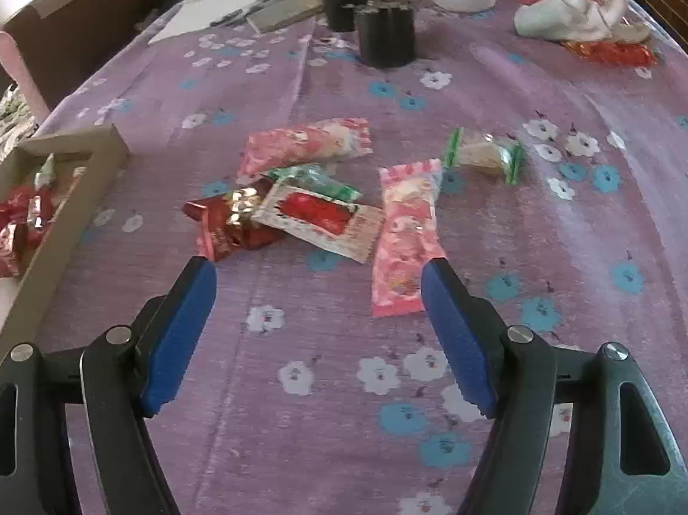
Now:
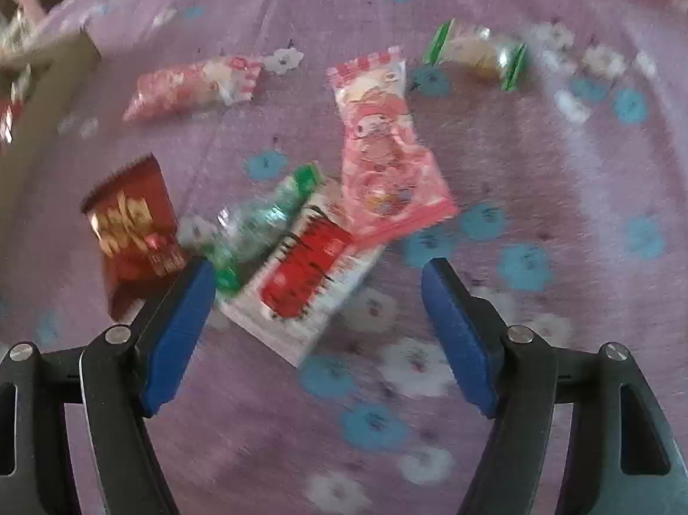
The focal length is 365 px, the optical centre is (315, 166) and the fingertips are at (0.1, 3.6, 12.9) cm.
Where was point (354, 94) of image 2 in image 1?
[396, 195]
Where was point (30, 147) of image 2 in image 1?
[69, 238]
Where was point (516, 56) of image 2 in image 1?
[514, 155]
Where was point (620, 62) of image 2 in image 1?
[596, 143]
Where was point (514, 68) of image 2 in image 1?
[514, 165]
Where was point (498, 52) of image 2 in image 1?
[501, 153]
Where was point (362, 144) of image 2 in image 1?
[394, 237]
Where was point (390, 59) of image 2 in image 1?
[430, 169]
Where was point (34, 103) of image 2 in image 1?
[71, 194]
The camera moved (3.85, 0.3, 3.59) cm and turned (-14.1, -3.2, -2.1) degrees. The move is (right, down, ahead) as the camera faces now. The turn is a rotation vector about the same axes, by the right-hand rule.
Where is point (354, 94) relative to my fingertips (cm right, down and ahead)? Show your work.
Same point in image 1: (396, 195)
Lens distortion: small
Without the rotation = (396, 195) rotated by (14.1, 3.2, 2.1) degrees = (419, 108)
Disparity in x = 419 − 354 = 65 px
Pixels from centre = 419 − 315 = 104 px
Depth = (focal length × move right − pixels from centre × move ahead) ÷ disparity = (365 × 3.85 − 104 × 3.59) ÷ 65 = (1405.25 − 373.36) ÷ 65 = 1031.89 ÷ 65 = 15.9 cm
Right of the camera = (x − centre x) × depth ÷ focal length = (354 − 315) × 15.9 ÷ 365 = 1.7 cm
Down from the camera = (y − centre y) × depth ÷ focal length = (94 − 166) × 15.9 ÷ 365 = -3.1 cm
Offset = (right, down, depth) − fingertips = (1.7, -3.1, 15.9) − (0.1, 3.6, 12.9) = (1.6, -6.7, 3.0) cm
Would the fingertips close on that exact spot? no
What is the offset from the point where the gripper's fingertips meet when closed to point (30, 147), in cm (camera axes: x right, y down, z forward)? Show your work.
Same point in image 1: (69, 238)
Lens distortion: too large to triangulate
Estimated depth ≈ 22.0 cm
Right of the camera ≈ -22.3 cm
Down from the camera ≈ -1.4 cm
Offset = (right, down, depth) − fingertips = (-22.3, -1.4, 22.0) − (0.1, 3.6, 12.9) = (-22.4, -5.0, 9.1) cm
Would the fingertips close on that exact spot? no
